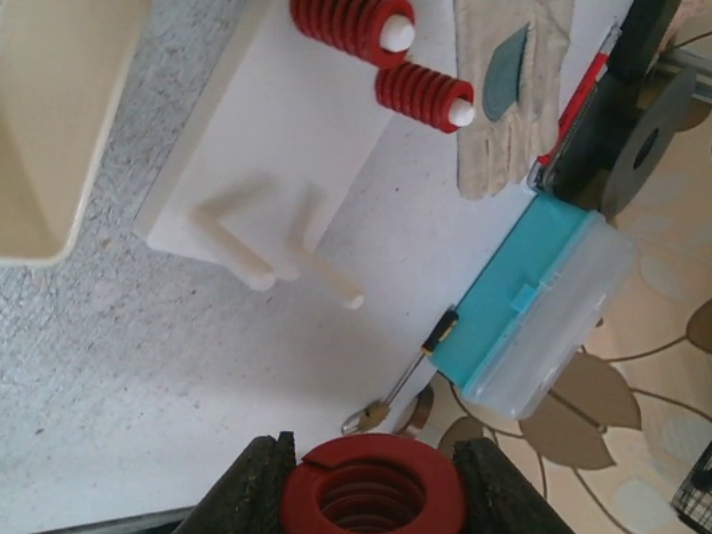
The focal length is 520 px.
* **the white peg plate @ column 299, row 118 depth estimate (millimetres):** 285
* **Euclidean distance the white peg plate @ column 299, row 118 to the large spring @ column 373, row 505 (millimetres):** 232
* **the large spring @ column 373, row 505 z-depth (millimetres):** 90
